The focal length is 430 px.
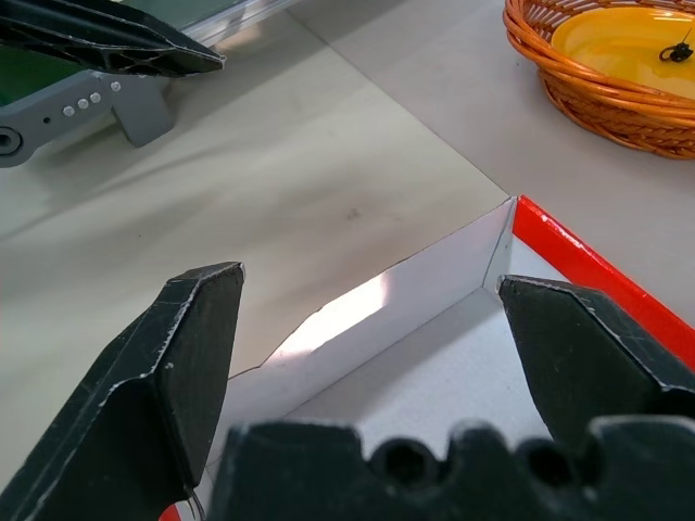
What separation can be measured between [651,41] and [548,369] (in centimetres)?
44.8

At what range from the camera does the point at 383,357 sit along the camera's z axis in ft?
0.81

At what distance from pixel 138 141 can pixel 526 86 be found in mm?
346

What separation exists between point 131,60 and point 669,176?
0.36m

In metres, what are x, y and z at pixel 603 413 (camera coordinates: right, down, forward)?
(0.041, 0.025, 0.068)

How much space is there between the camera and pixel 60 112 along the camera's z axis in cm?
29.2

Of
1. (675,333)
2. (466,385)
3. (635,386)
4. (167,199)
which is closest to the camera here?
(635,386)

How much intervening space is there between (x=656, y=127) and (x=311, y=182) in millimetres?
252

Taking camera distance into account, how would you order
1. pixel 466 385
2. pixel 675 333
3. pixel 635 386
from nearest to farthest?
pixel 635 386 < pixel 675 333 < pixel 466 385

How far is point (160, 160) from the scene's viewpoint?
0.35 metres

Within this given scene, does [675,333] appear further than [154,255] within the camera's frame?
No

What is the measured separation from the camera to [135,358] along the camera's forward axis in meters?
0.06

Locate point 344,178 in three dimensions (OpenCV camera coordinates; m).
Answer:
(0.002, -0.060, 0.332)

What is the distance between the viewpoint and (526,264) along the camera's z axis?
0.23m

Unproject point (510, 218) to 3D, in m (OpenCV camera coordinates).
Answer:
(0.085, -0.019, 0.217)

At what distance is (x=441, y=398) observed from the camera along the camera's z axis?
231mm

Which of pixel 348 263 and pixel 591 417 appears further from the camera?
pixel 348 263

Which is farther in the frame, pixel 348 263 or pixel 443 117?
pixel 443 117

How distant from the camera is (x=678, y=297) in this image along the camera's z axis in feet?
0.86

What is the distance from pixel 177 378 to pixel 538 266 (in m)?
0.20

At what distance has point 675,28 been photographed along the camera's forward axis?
0.38 metres

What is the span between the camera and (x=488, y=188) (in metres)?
0.32

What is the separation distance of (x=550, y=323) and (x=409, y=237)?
21.6cm
